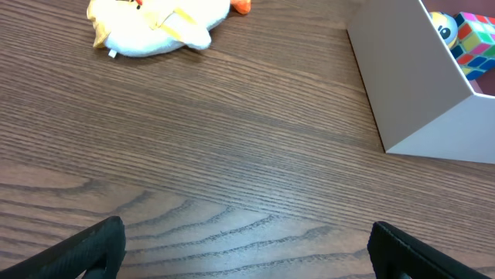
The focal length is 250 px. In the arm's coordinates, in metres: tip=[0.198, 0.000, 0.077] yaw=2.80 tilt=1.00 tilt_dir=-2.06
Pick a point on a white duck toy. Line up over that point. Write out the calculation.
White duck toy: pixel (143, 27)
Spot straight below the gripper: (217, 253)
Error right in the picture ≈ -0.080 m
Error up in the picture ≈ 0.170 m
Picture right, in the arm's axes = (cos(yaw), sin(yaw)) = (cos(2.80), sin(2.80)) = (-0.942, 0.335)
Picture up, in the arm's axes = (-sin(yaw), cos(yaw)) = (-0.335, -0.942)
Move = error right * picture right + error up * picture up = -0.080 * (-0.942, 0.335) + 0.170 * (-0.335, -0.942) = (0.018, -0.187) m
Goal = tip + move = (0.198, 0.000) + (0.018, -0.187) = (0.216, -0.187) m
Length of the move = sqrt(0.018^2 + (-0.187)^2) = 0.188 m
Already lined up (within 0.02 m)? 0.188 >= 0.02, so no
